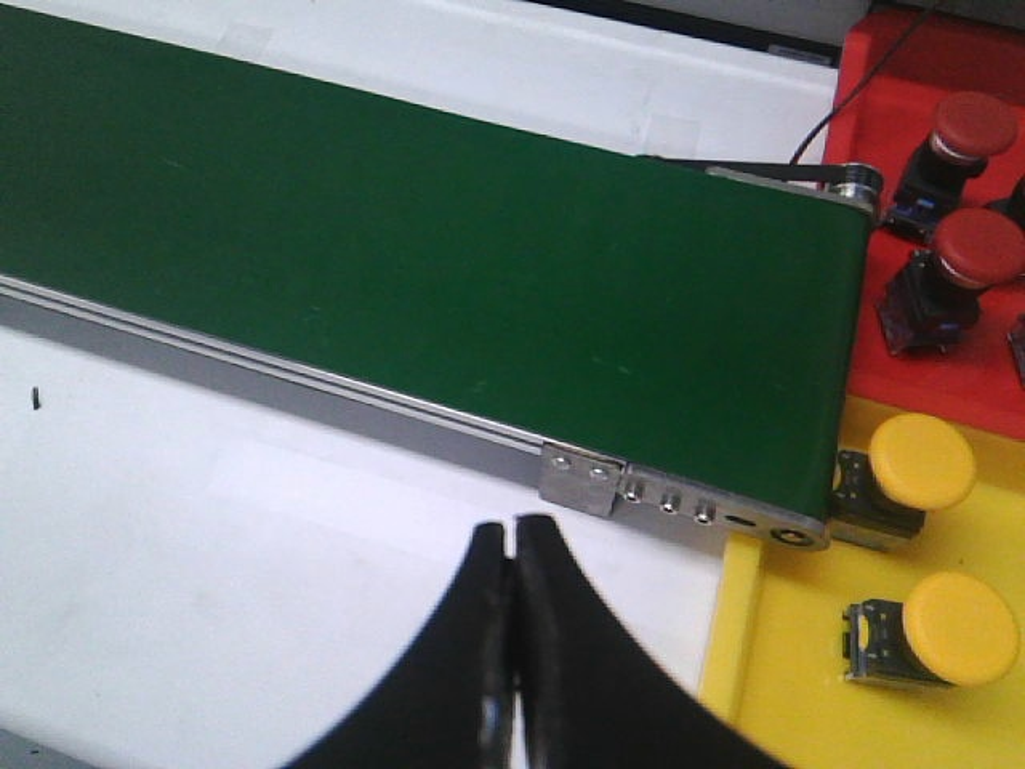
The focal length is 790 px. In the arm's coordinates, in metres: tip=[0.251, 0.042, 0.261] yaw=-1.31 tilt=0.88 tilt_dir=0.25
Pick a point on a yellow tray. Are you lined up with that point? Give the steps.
Yellow tray: at (774, 681)
Where the gripper would land if lowered vertically: (526, 735)
Gap right in the picture ~ 0.104 m
Gap up in the picture ~ 0.019 m
Picture right, in the arm's axes = (cos(yaw), sin(yaw)) = (cos(-1.31), sin(-1.31)) = (0.258, -0.966)
Picture up, in the arm's axes = (-sin(yaw), cos(yaw)) = (0.966, 0.258)
Move = gap right * picture right + gap up * picture up = 0.104 * (0.258, -0.966) + 0.019 * (0.966, 0.258) = (0.045, -0.096) m
New position = tip + move = (0.251, 0.042) + (0.045, -0.096) = (0.296, -0.054) m
Length of the move = sqrt(0.045**2 + (-0.096)**2) = 0.106 m
Lined up (within 0.02 m)? 0.106 >= 0.02, so no
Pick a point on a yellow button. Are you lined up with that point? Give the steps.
Yellow button: at (963, 632)
Where the gripper would land if lowered vertically: (526, 735)
Gap right in the picture ~ 0.148 m
Gap up in the picture ~ 0.024 m
Picture right, in the arm's axes = (cos(yaw), sin(yaw)) = (cos(-1.31), sin(-1.31)) = (0.258, -0.966)
Picture up, in the arm's axes = (-sin(yaw), cos(yaw)) = (0.966, 0.258)
Move = gap right * picture right + gap up * picture up = 0.148 * (0.258, -0.966) + 0.024 * (0.966, 0.258) = (0.061, -0.137) m
New position = tip + move = (0.251, 0.042) + (0.061, -0.137) = (0.312, -0.095) m
Length of the move = sqrt(0.061**2 + (-0.137)**2) = 0.150 m
Lined up (within 0.02 m)? 0.150 >= 0.02, so no
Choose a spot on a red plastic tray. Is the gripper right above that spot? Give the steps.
Red plastic tray: at (969, 385)
Where the gripper would land if lowered vertically: (526, 735)
Gap right in the picture ~ 0.222 m
Gap up in the picture ~ 0.153 m
Picture right, in the arm's axes = (cos(yaw), sin(yaw)) = (cos(-1.31), sin(-1.31)) = (0.258, -0.966)
Picture up, in the arm's axes = (-sin(yaw), cos(yaw)) = (0.966, 0.258)
Move = gap right * picture right + gap up * picture up = 0.222 * (0.258, -0.966) + 0.153 * (0.966, 0.258) = (0.205, -0.175) m
New position = tip + move = (0.251, 0.042) + (0.205, -0.175) = (0.456, -0.133) m
Length of the move = sqrt(0.205**2 + (-0.175)**2) = 0.270 m
Lined up (within 0.02 m)? 0.270 >= 0.02, so no
